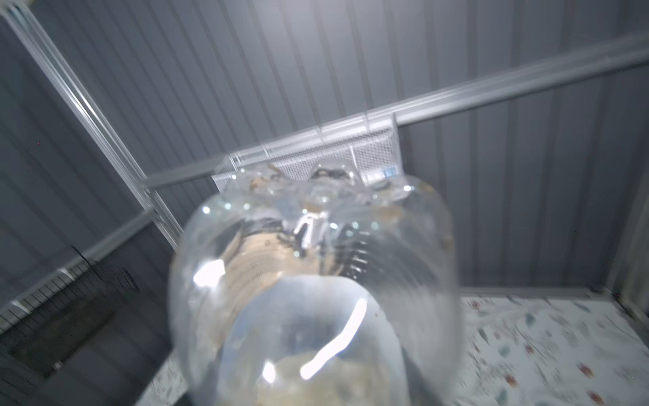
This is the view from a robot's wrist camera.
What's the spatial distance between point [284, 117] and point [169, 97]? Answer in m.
0.315 m
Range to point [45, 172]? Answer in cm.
58.0 cm
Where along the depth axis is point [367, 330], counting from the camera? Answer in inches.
6.6 in
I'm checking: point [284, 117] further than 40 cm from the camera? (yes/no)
yes
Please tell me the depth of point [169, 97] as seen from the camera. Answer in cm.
57.7 cm
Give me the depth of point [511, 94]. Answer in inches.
14.3 in
